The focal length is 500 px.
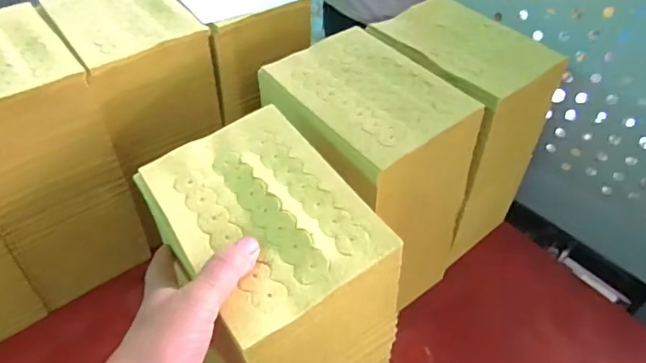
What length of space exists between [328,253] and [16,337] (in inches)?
14.36

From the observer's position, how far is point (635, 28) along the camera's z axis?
1.650 feet

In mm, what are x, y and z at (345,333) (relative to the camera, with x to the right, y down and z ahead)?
(15, 106, 351)

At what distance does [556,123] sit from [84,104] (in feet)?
1.66

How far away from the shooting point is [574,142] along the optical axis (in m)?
0.58

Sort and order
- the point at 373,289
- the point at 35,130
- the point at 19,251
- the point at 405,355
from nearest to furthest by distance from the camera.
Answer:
the point at 373,289 < the point at 35,130 < the point at 19,251 < the point at 405,355

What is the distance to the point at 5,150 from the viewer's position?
0.40 m

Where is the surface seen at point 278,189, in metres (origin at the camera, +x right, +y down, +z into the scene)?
(-0.031, 0.006, 0.343)

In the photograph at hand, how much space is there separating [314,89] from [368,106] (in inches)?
1.98

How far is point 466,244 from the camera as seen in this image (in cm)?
58.0

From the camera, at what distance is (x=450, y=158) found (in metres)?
0.43

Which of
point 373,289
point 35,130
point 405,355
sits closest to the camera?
point 373,289

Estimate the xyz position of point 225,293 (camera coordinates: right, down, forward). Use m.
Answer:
(-0.057, 0.066, 0.291)

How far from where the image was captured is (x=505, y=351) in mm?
517

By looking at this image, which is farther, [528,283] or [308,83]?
[528,283]

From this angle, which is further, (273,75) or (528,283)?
(528,283)

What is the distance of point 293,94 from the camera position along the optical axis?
41.8 centimetres

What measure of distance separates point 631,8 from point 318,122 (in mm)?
341

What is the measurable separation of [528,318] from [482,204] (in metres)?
0.13

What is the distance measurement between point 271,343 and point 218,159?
0.14 m

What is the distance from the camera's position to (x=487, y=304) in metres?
0.55

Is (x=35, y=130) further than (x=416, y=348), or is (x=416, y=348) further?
(x=416, y=348)

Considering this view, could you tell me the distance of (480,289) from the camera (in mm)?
565
